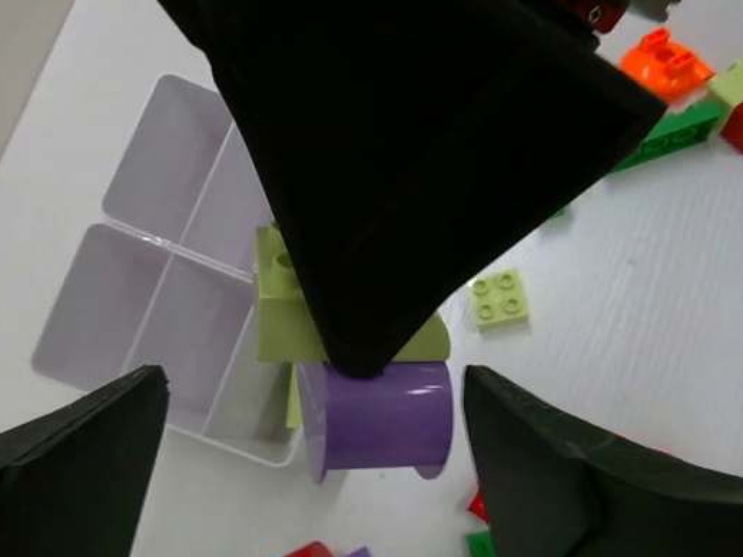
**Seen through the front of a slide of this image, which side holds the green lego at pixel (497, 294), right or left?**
right

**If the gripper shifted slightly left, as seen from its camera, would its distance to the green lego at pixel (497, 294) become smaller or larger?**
larger

